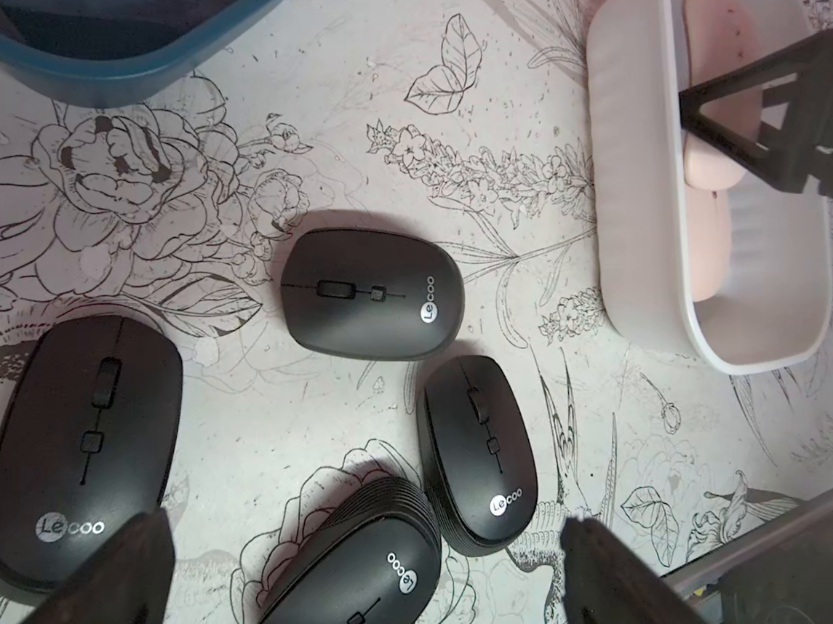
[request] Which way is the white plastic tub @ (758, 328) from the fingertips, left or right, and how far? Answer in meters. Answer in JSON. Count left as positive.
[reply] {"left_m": -0.268}
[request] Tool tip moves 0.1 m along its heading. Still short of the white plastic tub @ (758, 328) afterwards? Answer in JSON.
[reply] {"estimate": true}
